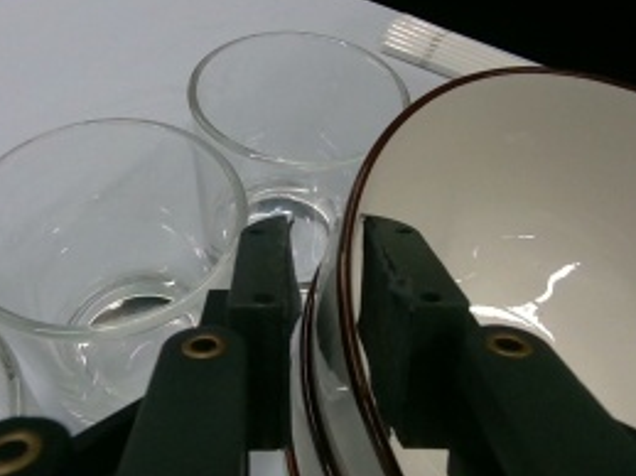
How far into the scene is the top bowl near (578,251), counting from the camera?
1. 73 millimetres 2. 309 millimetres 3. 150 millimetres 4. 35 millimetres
3
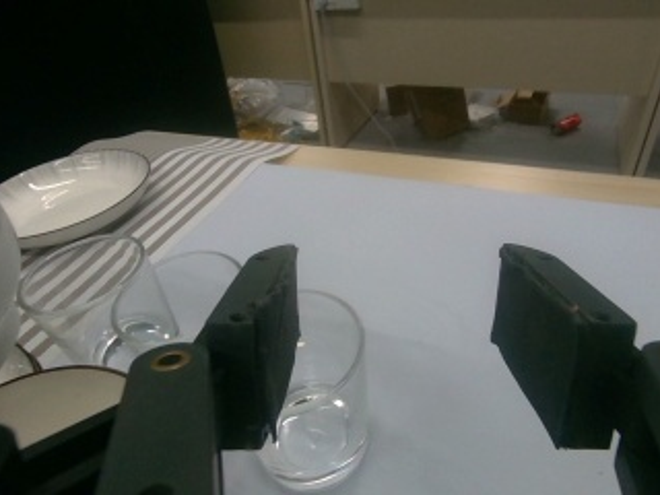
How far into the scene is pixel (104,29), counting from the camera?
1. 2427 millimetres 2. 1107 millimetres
2
